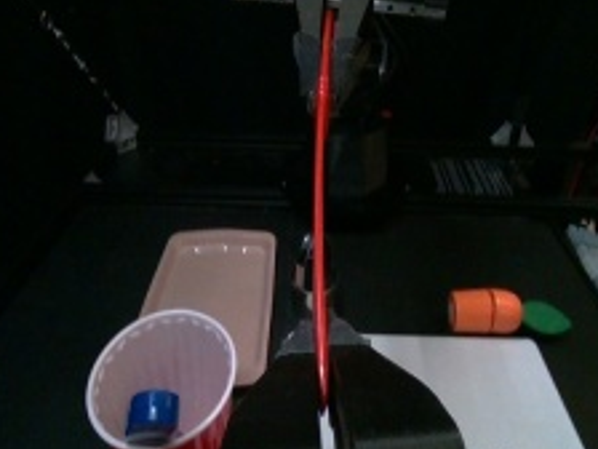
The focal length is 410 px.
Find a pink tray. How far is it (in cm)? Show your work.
Pixel: (228, 276)
Endpoints: (148, 299), (271, 311)
Apparent size = √((271 − 148)² + (311 − 299)²) = 124 px
Actual size ≈ 13.8 cm
Distance from the camera = focal length × actual size ÷ apparent size = 410 × 13.8 ÷ 124 = 45.6 cm
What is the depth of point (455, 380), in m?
0.39
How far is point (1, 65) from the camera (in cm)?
47.3
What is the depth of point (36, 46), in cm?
52.5
